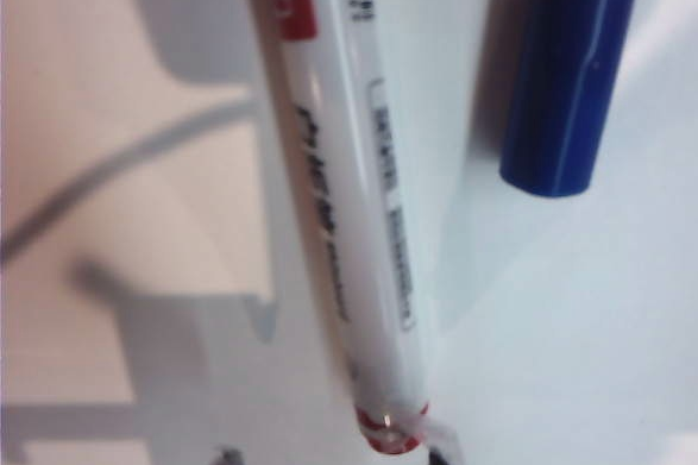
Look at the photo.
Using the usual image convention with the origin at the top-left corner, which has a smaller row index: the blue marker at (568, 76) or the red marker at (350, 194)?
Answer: The blue marker
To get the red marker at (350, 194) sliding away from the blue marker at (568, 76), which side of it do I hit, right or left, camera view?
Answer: Right
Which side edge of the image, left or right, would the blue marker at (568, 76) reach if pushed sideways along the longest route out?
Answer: Left
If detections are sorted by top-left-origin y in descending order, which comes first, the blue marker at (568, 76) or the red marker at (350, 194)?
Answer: The red marker
